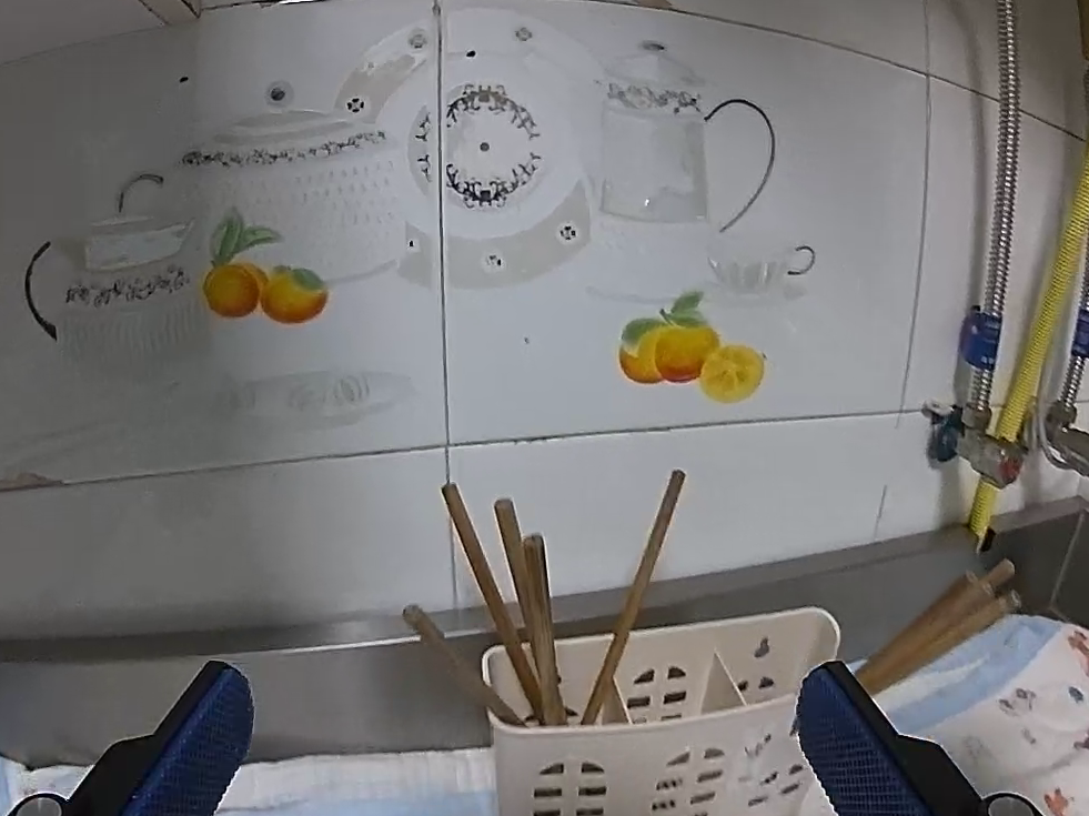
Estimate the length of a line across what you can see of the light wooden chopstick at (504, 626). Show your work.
True span: about 12.2 cm
Endpoints: (446, 485), (540, 712)
Span in the image = sqrt((540 - 446)^2 + (712 - 485)^2) = 246 px
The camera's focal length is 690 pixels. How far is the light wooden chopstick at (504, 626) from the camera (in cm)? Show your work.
Distance from the camera = focal length * true span / span in the image = 690 * 12.2 / 246 = 34.2 cm
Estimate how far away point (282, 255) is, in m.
0.32
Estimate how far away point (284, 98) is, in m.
0.29
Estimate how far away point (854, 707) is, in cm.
9.3
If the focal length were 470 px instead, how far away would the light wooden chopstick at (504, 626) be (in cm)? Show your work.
Distance from the camera = focal length * true span / span in the image = 470 * 12.2 / 246 = 23.3 cm
